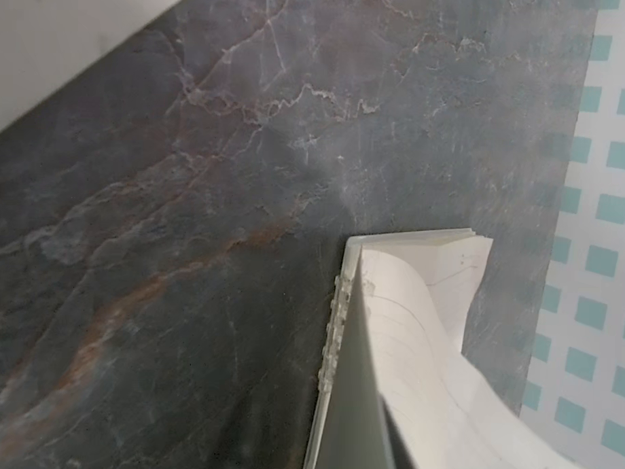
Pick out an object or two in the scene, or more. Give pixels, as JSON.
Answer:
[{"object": "wire coil", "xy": [333, 334]}]

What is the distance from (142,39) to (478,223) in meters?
0.27

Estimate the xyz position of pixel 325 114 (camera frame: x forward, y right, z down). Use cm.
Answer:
(16.5, 0.5, -4.2)

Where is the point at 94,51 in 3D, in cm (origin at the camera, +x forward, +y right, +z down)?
(9.1, -4.6, -3.6)

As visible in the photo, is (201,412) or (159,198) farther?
(201,412)

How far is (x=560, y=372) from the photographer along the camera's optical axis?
0.60 meters

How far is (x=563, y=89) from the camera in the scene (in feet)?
1.37

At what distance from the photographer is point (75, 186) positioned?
10.2 cm

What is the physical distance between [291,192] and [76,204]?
7.4 cm

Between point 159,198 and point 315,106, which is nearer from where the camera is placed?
point 159,198

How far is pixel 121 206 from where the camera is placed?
113mm

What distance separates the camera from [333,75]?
0.16 metres

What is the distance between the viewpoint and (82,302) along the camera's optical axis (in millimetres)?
112

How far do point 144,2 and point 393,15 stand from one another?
0.394ft

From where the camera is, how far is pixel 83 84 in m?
0.10

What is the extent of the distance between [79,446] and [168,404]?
0.084 ft

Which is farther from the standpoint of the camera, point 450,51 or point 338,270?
point 450,51

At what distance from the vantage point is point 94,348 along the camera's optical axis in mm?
118
